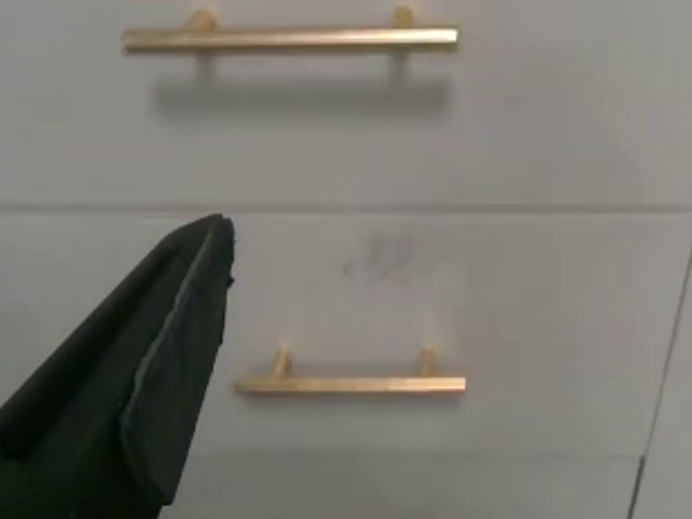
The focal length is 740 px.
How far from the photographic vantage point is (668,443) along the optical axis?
482mm

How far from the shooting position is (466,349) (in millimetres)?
442

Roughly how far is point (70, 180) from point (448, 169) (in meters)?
0.193

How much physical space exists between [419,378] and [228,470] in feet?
0.672

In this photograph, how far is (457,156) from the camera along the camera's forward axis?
1.146 ft

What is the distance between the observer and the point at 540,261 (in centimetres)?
38.6

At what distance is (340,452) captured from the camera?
0.542 meters

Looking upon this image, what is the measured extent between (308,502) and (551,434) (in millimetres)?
216

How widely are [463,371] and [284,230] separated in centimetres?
14.9

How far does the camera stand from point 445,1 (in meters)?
0.297

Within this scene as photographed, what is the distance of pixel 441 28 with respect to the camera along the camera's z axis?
28.7 cm

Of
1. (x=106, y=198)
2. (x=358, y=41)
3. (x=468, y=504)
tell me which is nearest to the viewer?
(x=358, y=41)

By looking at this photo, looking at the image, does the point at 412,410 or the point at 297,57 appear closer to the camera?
the point at 297,57

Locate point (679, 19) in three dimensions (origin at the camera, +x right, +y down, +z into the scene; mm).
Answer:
(138, -100, 285)

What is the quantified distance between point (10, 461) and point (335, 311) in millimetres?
352

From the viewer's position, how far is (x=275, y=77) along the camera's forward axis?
0.336 meters

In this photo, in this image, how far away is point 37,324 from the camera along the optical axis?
49.1 cm

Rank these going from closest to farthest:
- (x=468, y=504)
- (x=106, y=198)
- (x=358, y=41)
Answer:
(x=358, y=41), (x=106, y=198), (x=468, y=504)

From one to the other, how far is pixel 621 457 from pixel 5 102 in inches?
17.03

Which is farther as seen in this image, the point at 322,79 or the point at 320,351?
the point at 320,351

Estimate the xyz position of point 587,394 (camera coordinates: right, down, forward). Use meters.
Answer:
(0.156, 0.087, 0.455)

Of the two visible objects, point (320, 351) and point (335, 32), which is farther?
point (320, 351)

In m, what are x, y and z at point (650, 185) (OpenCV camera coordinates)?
(0.150, -0.037, 0.344)
